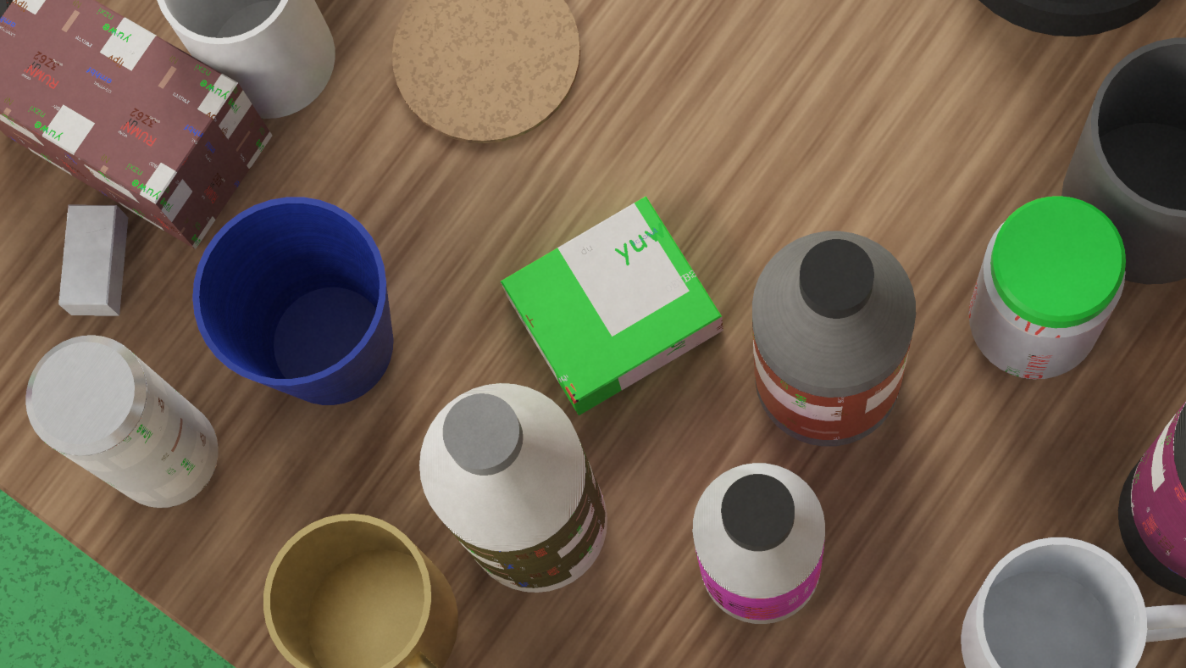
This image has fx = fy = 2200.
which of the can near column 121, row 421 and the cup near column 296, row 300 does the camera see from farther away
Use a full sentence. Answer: From the camera's viewpoint, the farther of the can near column 121, row 421 and the cup near column 296, row 300 is the cup.
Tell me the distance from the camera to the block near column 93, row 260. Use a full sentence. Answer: Relative to the camera, the block near column 93, row 260 sits at a depth of 42.5 inches.
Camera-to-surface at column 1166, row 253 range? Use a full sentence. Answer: From the lens, the surface at column 1166, row 253 is about 39.6 inches away.
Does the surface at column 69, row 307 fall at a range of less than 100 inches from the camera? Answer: yep
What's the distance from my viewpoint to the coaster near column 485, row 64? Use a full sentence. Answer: The range from the camera to the coaster near column 485, row 64 is 43.6 inches.
